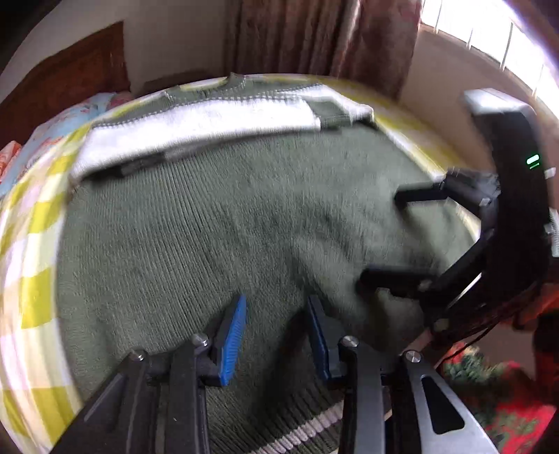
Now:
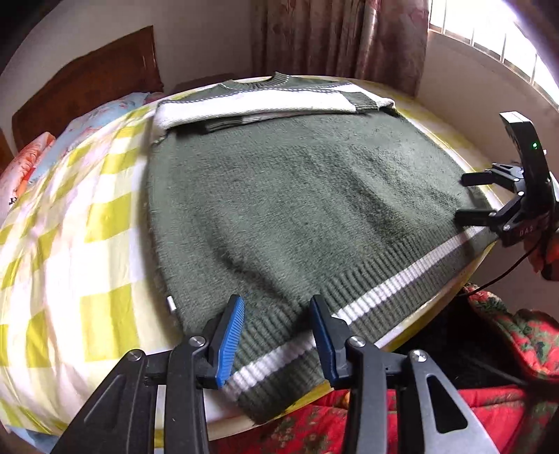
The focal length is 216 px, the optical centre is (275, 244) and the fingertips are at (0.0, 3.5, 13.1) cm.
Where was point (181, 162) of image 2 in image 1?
[90, 229]
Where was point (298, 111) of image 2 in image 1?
[239, 137]
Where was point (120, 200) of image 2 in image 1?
[43, 275]
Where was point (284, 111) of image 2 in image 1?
[218, 139]
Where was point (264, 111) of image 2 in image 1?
[191, 142]
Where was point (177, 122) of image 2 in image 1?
[89, 169]
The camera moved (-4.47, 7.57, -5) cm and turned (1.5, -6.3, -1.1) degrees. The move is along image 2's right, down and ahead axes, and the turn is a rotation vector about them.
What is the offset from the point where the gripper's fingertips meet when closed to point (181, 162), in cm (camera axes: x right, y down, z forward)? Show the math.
Same point in image 1: (90, 229)
Lens distortion: too large to triangulate
Estimated depth ≈ 19.8 cm
Right of the camera ≈ -9.8 cm
Down from the camera ≈ -8.6 cm
Offset = (right, down, depth) − fingertips = (-9.8, -8.6, 19.8) − (0.0, 3.5, 13.1) = (-9.8, -12.1, 6.7) cm
Between the fingers? no
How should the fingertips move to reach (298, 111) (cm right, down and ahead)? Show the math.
Same point in image 1: (239, 137)
Lens distortion: too large to triangulate
Estimated depth ≈ 25.9 cm
Right of the camera ≈ 3.3 cm
Down from the camera ≈ -18.6 cm
Offset = (right, down, depth) − fingertips = (3.3, -18.6, 25.9) − (0.0, 3.5, 13.1) = (3.3, -22.1, 12.8) cm
Between the fingers? no
